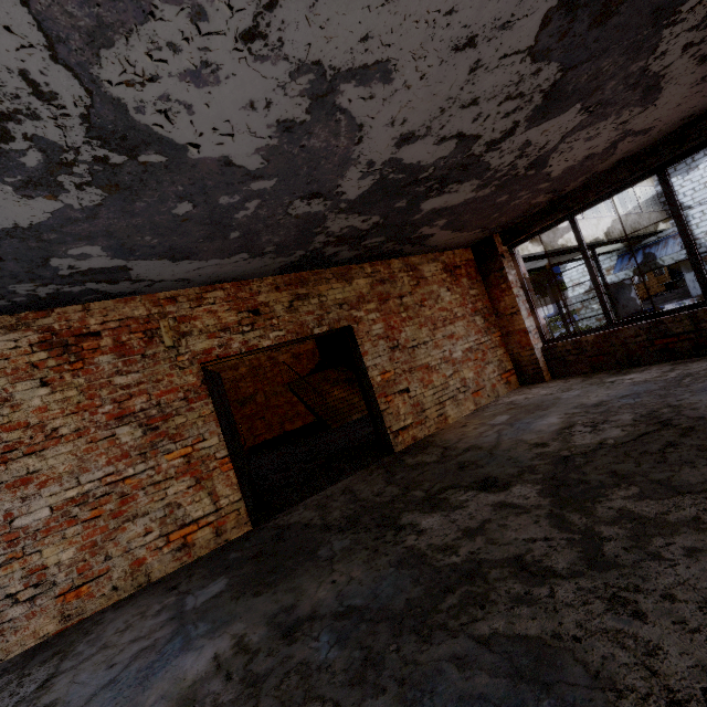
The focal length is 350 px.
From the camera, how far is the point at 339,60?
80.4 inches

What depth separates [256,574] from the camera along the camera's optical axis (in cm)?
322

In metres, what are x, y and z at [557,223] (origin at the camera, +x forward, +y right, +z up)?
(6.52, 3.76, 2.39)

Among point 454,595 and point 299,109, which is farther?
point 299,109

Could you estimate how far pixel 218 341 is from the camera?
186 inches

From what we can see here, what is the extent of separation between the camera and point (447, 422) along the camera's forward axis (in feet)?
21.0

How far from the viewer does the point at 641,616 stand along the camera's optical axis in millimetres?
1612

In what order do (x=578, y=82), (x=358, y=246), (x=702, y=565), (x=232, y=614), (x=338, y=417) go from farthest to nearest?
1. (x=338, y=417)
2. (x=358, y=246)
3. (x=578, y=82)
4. (x=232, y=614)
5. (x=702, y=565)

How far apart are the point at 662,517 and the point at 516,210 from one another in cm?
538

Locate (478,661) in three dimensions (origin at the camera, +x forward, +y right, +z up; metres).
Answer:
(1.67, 0.59, -1.45)

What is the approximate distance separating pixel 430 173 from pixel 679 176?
23.7 metres

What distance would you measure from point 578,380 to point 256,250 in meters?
5.90

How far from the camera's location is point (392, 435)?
5770 millimetres

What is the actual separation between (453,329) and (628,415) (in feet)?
11.2

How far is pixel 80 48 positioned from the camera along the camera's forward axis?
155 centimetres

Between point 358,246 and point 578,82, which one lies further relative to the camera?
point 358,246

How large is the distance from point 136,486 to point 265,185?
3506 millimetres

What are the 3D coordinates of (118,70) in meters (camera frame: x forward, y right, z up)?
(1.69, -1.12, 1.35)

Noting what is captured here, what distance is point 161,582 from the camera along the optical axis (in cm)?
376

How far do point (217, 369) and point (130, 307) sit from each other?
934 cm

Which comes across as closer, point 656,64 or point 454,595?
point 454,595

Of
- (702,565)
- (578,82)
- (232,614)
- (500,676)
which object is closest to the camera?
(500,676)

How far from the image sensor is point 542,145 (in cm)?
400
